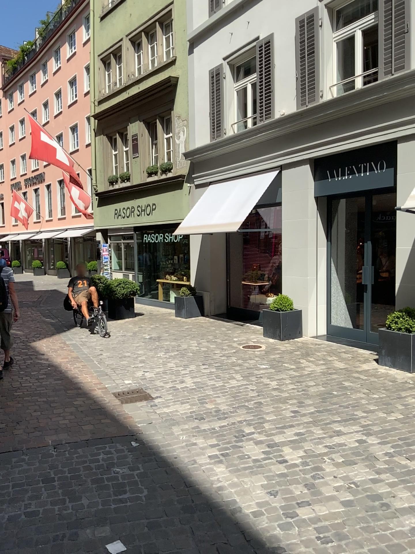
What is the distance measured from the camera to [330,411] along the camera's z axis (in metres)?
4.51

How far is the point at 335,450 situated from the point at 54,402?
295cm

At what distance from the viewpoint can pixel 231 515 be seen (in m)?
2.88

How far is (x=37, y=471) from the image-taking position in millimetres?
3381

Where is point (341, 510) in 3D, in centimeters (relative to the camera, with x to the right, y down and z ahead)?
(84, 149, 291)

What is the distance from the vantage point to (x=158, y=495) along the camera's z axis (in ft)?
10.1

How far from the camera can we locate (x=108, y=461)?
11.7ft

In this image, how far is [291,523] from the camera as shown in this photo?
2.79m

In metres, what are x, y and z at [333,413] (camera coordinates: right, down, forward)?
(1.21, 1.33, 4.47)

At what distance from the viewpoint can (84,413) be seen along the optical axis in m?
4.62

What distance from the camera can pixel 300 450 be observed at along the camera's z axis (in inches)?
147

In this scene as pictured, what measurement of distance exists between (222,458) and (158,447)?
0.57 meters

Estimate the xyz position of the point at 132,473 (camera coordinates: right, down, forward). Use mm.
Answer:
(-558, 1446, 3361)

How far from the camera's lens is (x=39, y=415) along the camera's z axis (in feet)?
15.0
